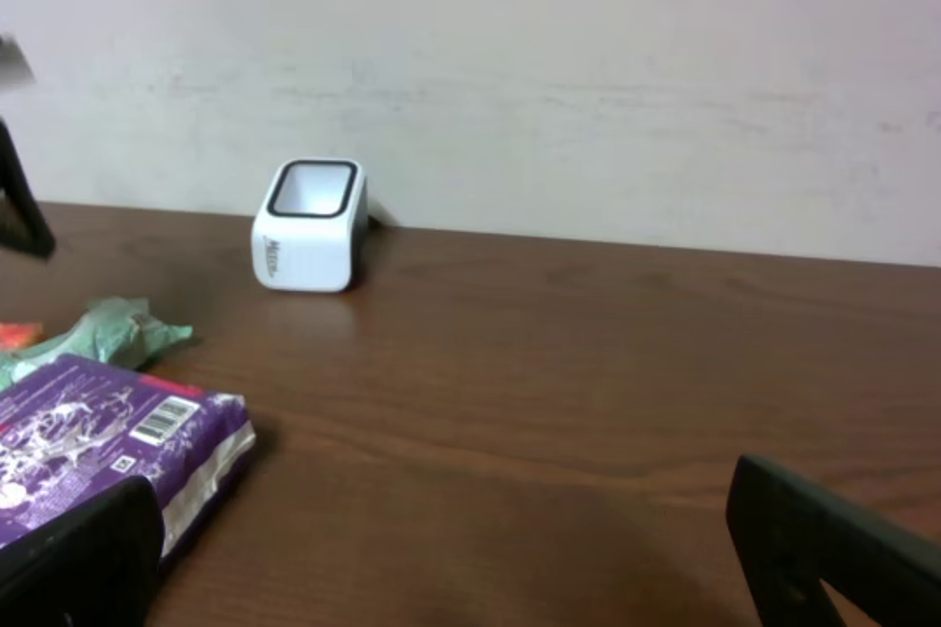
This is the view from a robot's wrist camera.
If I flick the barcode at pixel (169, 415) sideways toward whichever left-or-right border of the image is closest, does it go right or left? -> left
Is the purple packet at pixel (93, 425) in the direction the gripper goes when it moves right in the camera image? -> no
